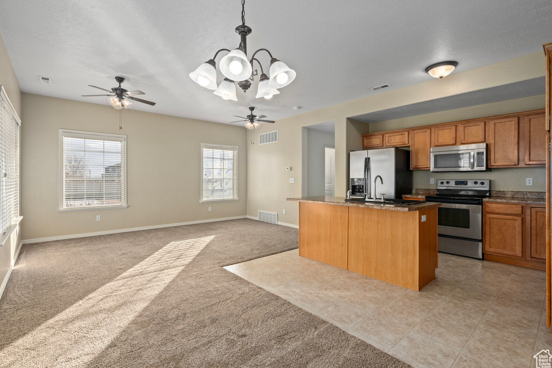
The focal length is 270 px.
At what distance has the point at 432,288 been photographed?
2.95m

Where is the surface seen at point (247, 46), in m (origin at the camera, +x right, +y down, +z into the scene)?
(-0.35, -1.66, 3.19)

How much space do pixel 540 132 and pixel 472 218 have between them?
147cm

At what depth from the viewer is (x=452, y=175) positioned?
4860 mm

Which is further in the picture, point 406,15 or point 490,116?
point 490,116

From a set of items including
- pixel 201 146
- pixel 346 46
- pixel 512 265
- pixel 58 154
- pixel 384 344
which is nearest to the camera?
pixel 384 344

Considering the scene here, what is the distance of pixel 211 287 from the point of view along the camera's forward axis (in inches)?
117

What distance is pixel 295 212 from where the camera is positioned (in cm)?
670

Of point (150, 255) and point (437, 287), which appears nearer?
point (437, 287)

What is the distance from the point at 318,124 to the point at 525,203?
154 inches

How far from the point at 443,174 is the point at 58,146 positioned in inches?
291

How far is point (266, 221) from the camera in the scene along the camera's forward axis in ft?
24.3

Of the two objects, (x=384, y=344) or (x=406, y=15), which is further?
(x=406, y=15)

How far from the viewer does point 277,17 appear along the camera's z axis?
262 cm

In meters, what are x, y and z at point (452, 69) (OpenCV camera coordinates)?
(2.38, -1.55, 3.60)

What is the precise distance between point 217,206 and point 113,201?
2598mm

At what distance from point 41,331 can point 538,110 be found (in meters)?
6.17

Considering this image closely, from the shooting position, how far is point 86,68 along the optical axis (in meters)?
3.78

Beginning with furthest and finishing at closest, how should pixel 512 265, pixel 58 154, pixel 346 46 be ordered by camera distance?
pixel 58 154
pixel 512 265
pixel 346 46

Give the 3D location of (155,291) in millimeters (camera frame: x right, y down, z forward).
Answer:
(-1318, 1168, 2879)

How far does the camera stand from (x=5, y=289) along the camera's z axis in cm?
287

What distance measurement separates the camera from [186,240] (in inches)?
206

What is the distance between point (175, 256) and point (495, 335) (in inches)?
152
